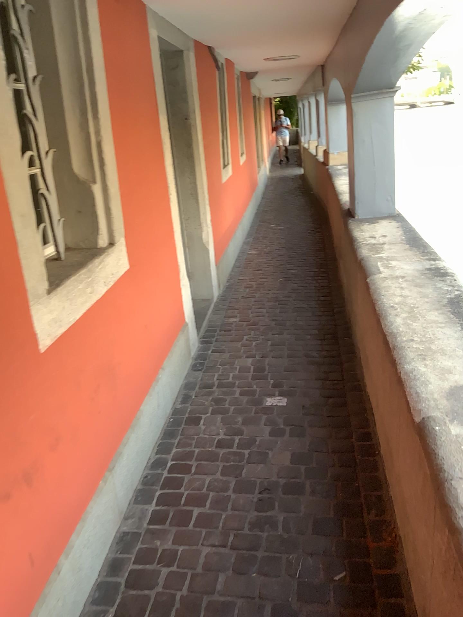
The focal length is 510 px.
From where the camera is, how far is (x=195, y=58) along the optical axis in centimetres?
395

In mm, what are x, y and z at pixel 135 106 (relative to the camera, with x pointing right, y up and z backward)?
(-443, 913, -2340)

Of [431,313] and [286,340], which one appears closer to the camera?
[431,313]

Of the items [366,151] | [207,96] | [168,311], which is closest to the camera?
[168,311]

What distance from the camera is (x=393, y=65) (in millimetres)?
2834

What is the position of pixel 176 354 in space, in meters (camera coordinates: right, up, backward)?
(-0.32, -0.27, -2.95)

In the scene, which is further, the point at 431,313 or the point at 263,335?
the point at 263,335

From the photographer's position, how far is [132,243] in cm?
233

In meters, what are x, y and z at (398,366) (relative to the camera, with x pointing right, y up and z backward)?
(0.55, -0.20, -1.70)

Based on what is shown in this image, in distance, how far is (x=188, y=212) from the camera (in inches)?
144

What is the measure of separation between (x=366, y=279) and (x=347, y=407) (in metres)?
0.65

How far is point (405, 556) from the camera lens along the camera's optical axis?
1572mm

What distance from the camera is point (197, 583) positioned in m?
1.65

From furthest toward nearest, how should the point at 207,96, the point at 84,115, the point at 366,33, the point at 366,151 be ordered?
the point at 207,96, the point at 366,151, the point at 366,33, the point at 84,115

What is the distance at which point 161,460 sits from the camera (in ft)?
7.57

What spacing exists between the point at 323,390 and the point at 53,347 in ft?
5.29

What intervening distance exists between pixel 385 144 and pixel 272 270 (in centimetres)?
164

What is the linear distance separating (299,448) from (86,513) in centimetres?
99

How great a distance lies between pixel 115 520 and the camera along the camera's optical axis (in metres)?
1.91

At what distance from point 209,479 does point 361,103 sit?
9.19 feet

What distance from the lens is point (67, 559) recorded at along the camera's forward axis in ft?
5.02

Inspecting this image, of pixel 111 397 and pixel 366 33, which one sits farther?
pixel 366 33

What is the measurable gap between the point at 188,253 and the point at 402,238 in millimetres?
1435
